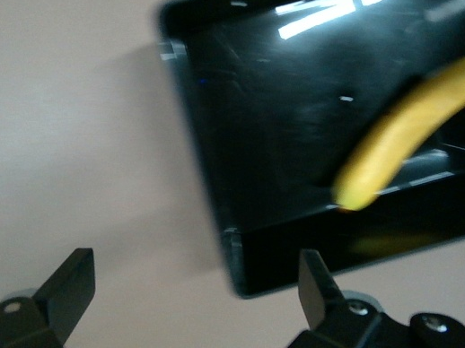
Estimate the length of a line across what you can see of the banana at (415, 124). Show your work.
Physical size ≈ 4.2 cm
Endpoints: (396, 105), (427, 137)
Size in pixels = √((427 - 396)² + (137 - 105)²) = 45 px
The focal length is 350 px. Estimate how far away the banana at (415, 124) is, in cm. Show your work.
Distance from the camera = focal length × physical size / size in pixels = 350 × 4.2 / 45 = 32.7 cm
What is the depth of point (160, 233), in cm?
37.6
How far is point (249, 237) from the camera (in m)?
0.37
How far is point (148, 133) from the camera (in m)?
0.36
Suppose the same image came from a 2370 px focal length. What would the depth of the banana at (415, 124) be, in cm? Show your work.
Distance from the camera = focal length × physical size / size in pixels = 2370 × 4.2 / 45 = 221.2 cm
